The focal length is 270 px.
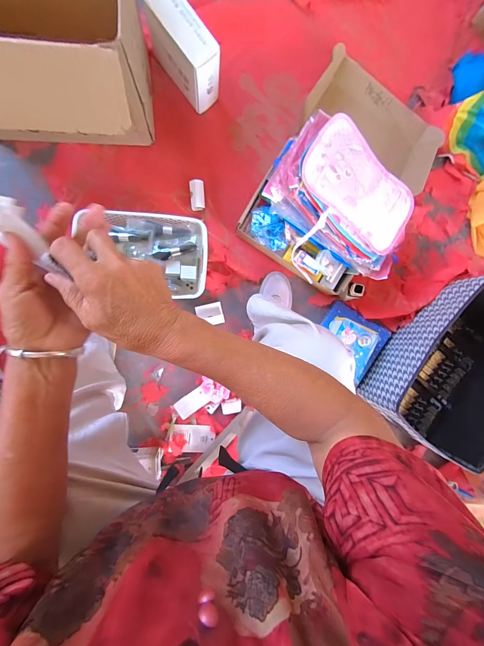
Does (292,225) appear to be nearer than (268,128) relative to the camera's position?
Yes

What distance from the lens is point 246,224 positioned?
70.7 centimetres

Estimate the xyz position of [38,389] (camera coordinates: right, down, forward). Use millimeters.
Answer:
(-185, 61, 244)

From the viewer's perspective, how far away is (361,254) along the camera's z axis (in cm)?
62.9

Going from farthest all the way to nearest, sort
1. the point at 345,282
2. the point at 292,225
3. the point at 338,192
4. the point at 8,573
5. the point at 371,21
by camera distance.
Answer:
the point at 371,21, the point at 345,282, the point at 292,225, the point at 338,192, the point at 8,573

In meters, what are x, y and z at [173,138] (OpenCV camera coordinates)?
(-0.183, -0.491, 0.714)

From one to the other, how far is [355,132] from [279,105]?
293 millimetres

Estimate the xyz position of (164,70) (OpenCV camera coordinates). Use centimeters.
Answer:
(-20.6, -66.8, 71.1)

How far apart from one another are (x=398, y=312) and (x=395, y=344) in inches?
3.61

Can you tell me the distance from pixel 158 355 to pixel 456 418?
93.7 cm

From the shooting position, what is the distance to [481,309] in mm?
776

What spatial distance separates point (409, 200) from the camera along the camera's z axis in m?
0.636

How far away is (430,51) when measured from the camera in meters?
0.804

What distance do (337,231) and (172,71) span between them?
567 mm

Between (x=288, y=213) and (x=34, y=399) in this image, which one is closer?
(x=34, y=399)

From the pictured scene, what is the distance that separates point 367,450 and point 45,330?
294 mm

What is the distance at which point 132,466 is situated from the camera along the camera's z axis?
1.328 feet

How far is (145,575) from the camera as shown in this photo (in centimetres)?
18.8

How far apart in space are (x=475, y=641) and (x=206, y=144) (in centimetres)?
88.3

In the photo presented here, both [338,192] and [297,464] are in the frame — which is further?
[338,192]

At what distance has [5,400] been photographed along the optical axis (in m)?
0.240

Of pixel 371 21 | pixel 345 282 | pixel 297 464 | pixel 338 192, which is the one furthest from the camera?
pixel 371 21

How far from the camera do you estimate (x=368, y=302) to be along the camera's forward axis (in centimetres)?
78.0
